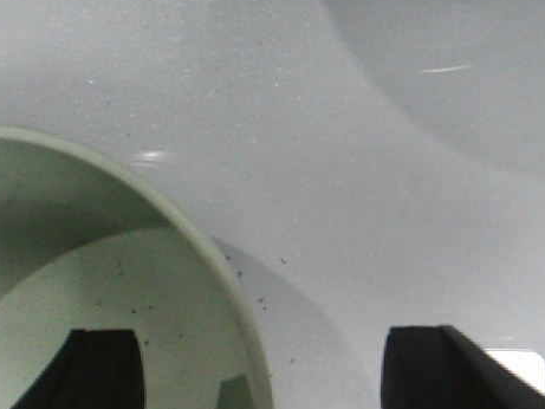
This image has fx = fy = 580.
Input: How far from the camera would you say the point at 387,292 is?
(A) 17.9 cm
(B) 8.2 cm
Output: (A) 17.9 cm
Input: Find the distance between the point at 385,397 and the camera.
(A) 11.2 cm
(B) 5.6 cm
Output: (A) 11.2 cm
Input: What is the depth value of the point at 248,86?
(A) 18.3 cm
(B) 12.7 cm
Output: (A) 18.3 cm
Input: How far away from the viewer does the point at 472,302 sit?
(A) 11.3 cm
(B) 7.3 cm
(C) 17.6 cm
Output: (C) 17.6 cm
Input: Work out how far the point at 415,403 is from the camera's viewpoint.
(A) 9.5 cm
(B) 18.7 cm
Output: (A) 9.5 cm
Input: Quick check: how far is the point at 385,397 from the point at 194,391?
(A) 9.0 cm
(B) 19.0 cm
(C) 39.9 cm
Output: (A) 9.0 cm
Input: Check: the point at 194,391 nearer than 40 cm to camera?
(A) Yes
(B) No
Output: (A) Yes
